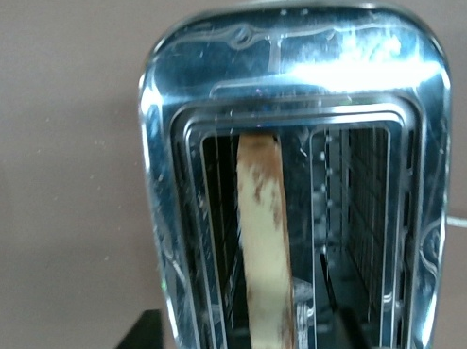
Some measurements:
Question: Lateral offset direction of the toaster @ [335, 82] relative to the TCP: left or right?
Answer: Right.

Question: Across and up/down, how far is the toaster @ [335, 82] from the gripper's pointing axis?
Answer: Right: 38 millimeters and up: 106 millimeters.

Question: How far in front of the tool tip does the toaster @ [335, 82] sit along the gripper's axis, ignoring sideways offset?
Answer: 10 millimeters.

